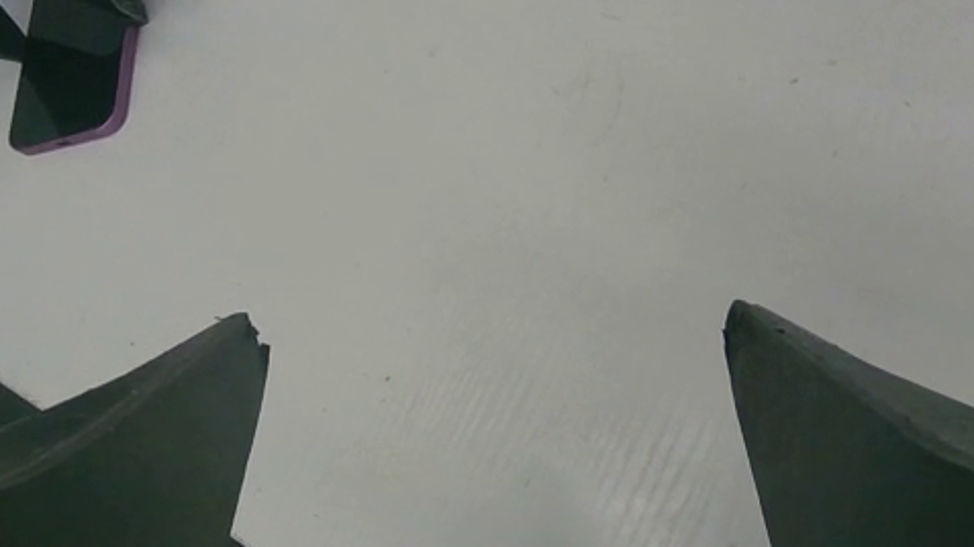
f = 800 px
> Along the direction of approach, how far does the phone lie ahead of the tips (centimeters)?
~26.7 cm
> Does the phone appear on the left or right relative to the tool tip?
left
